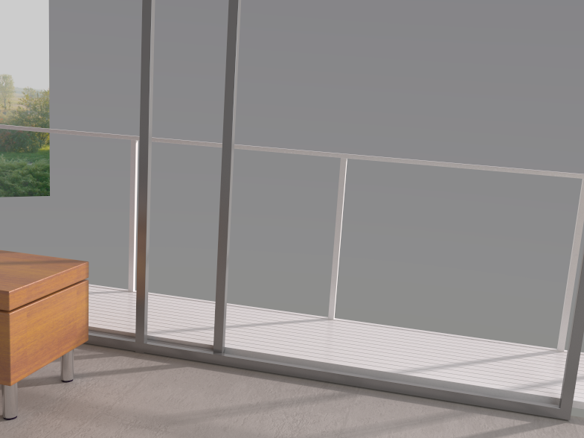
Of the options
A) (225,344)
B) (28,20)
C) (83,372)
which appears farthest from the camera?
(28,20)

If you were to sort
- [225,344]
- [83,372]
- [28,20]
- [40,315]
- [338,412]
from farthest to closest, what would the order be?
1. [28,20]
2. [225,344]
3. [83,372]
4. [338,412]
5. [40,315]

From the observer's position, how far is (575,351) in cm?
293

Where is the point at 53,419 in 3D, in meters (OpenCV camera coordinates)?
(-0.99, 0.83, 2.73)

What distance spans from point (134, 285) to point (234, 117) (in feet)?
5.33

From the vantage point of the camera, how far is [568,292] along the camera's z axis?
364 centimetres

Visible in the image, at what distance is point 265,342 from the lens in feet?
11.7

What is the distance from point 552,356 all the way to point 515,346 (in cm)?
21

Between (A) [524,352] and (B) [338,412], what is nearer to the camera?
(B) [338,412]

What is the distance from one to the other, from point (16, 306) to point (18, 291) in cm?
6

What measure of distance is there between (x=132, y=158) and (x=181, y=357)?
1398 mm

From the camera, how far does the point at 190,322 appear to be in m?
3.80

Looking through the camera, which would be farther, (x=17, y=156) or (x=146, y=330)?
(x=17, y=156)

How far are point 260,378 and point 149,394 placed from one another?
0.55 m

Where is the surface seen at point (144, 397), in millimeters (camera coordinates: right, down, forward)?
(-666, 806, 2980)

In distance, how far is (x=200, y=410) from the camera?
113 inches

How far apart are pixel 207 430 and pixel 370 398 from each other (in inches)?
32.5

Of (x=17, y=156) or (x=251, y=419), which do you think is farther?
(x=17, y=156)

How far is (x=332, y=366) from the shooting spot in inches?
131

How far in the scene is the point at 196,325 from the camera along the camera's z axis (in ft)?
12.4

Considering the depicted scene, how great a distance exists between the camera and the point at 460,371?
3.32 m

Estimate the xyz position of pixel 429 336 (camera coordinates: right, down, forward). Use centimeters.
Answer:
(80, 69, 382)

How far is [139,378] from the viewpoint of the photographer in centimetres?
318
